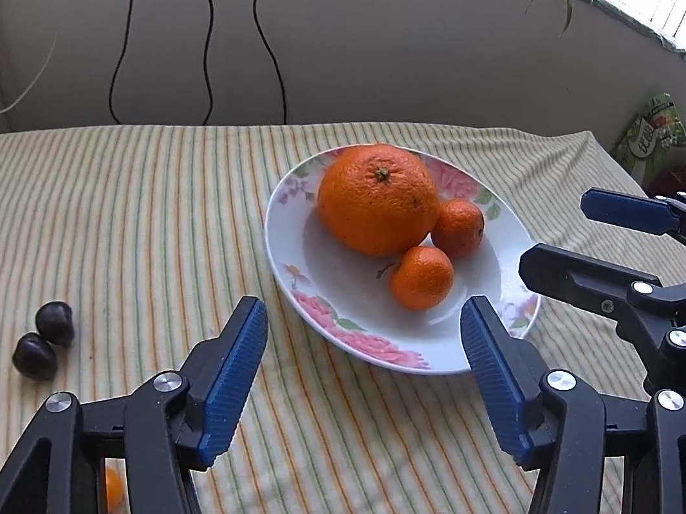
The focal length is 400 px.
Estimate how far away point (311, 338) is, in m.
0.210
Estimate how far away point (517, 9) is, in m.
0.501
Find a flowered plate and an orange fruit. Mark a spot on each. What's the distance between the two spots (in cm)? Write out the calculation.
Flowered plate: pixel (338, 289), depth ≈ 22.6 cm
Orange fruit: pixel (377, 195), depth ≈ 22.0 cm
Difference across the image ≈ 5.9 cm
Depth difference = 22.6 - 22.0 = 0.6 cm
Straight-line distance = √(difference across the image² + depth difference²) = √(5.9² + 0.6²) = 5.9 cm
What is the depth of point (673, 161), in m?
0.702
